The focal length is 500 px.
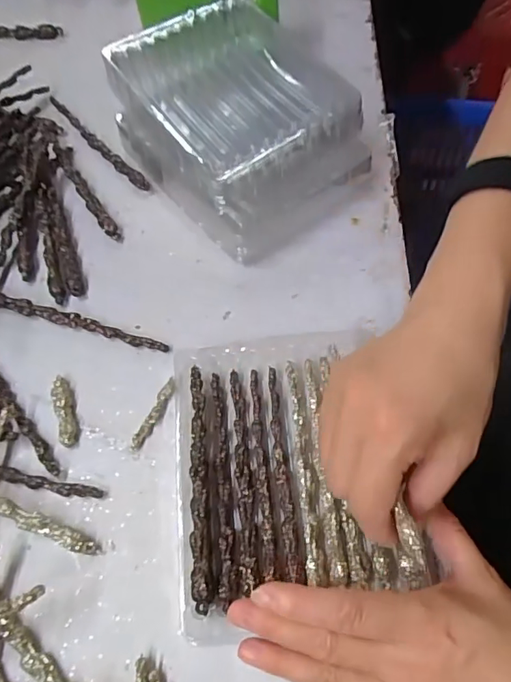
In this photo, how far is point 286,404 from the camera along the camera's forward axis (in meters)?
0.335

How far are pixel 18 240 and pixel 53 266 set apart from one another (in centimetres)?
4.6

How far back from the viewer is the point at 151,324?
15.25 inches

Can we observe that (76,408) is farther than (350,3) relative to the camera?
No

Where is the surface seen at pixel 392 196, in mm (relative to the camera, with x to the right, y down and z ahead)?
(123, -119, 435)

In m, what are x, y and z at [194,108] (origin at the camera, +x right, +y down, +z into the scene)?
(-0.045, -0.189, 0.458)

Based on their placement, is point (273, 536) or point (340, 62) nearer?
point (273, 536)

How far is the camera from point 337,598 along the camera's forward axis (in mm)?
223

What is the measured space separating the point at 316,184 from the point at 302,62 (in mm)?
128

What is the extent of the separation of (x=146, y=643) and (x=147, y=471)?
0.101 metres

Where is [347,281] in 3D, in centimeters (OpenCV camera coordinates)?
(7.6, -4.1, 38.8)

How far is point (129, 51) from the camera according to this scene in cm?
45.9

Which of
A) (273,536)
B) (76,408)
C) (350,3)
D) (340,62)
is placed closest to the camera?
(273,536)

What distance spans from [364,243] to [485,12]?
3.264ft

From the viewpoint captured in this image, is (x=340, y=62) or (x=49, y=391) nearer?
(x=49, y=391)

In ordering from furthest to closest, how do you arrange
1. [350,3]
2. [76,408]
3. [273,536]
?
[350,3]
[76,408]
[273,536]

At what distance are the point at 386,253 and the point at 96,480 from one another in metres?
0.273

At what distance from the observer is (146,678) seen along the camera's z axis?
0.847 feet

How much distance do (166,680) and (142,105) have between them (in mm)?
415

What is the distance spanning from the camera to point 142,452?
33.3cm

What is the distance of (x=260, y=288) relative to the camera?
394 mm

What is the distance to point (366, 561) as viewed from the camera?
0.271 m

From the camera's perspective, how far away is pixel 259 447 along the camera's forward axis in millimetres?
318
